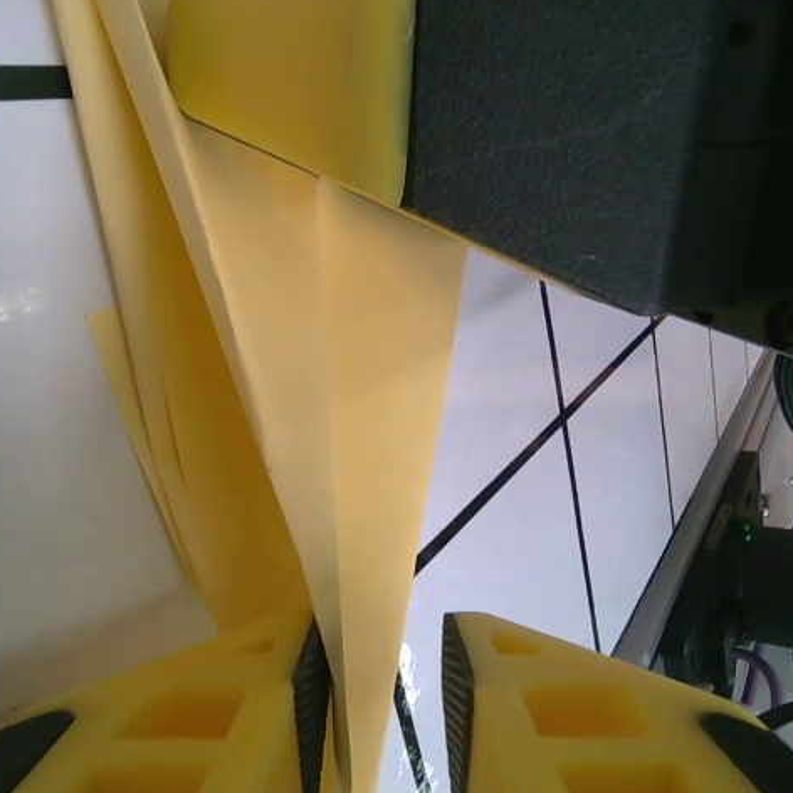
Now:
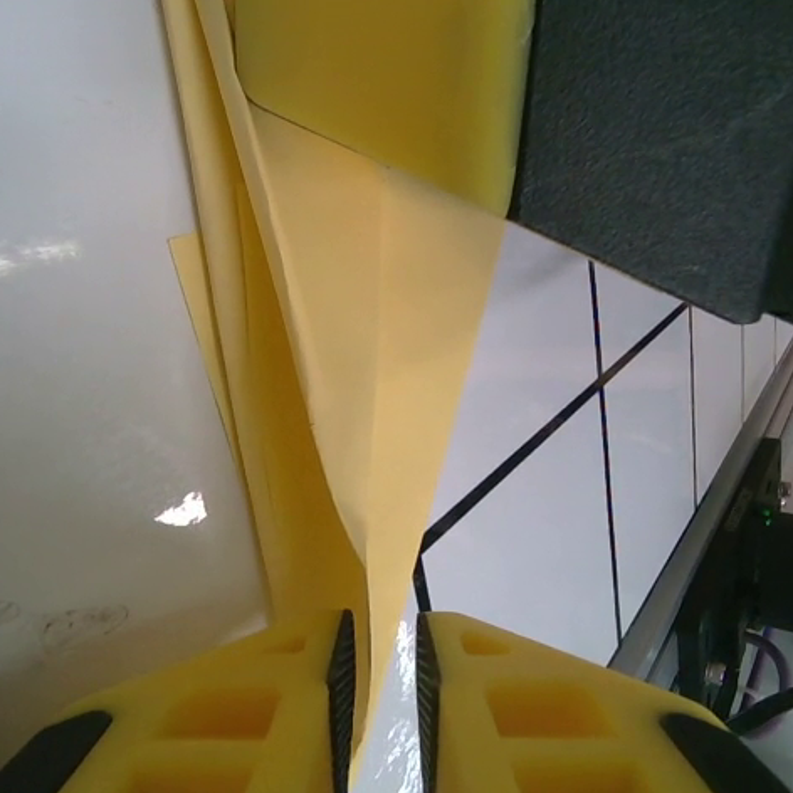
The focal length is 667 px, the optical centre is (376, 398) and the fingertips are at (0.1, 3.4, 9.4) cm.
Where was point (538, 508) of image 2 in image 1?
[511, 537]
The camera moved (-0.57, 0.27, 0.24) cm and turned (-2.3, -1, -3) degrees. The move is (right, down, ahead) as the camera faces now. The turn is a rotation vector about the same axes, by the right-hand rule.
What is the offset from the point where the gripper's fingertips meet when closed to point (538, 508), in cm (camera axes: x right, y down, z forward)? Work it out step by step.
Same point in image 1: (511, 537)
Lens distortion: small
With the camera's turn undone = (511, 537) rotated by (2.3, 1, 3) degrees = (515, 517)
Disparity in x = 515 - 538 = -23 px
Pixels from centre = 515 - 376 = 139 px
Depth = (focal length × move right - pixels from centre × move ahead) / disparity = (667 × (-0.57) - 139 × 0.24) / (-23) = (-380.19 - 33.36) / (-23) = -413.55 / (-23) = 18.0 cm
Right of the camera = (x - centre x) × depth / focal length = (538 - 376) × 18.0 / 667 = 4.4 cm
Down from the camera = (y - centre y) × depth / focal length = (508 - 398) × 18.0 / 667 = 3.0 cm
From the fingertips = (right, down, depth) - fingertips = (4.4, 3.0, 18.0) - (0.1, 3.4, 9.4) = (4.3, -0.4, 8.6) cm
Between the fingers? no
